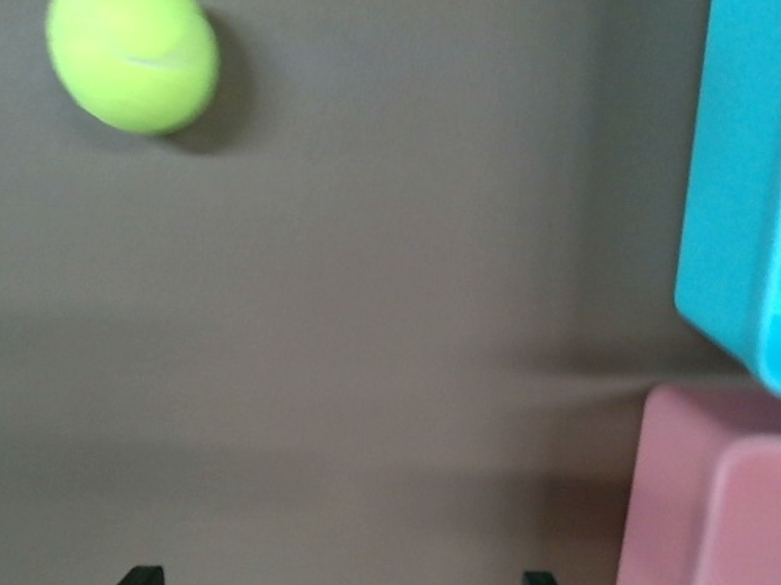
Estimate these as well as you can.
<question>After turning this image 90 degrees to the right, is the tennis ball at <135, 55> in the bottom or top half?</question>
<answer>top</answer>
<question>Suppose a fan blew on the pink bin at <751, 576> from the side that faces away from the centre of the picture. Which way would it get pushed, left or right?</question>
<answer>left</answer>
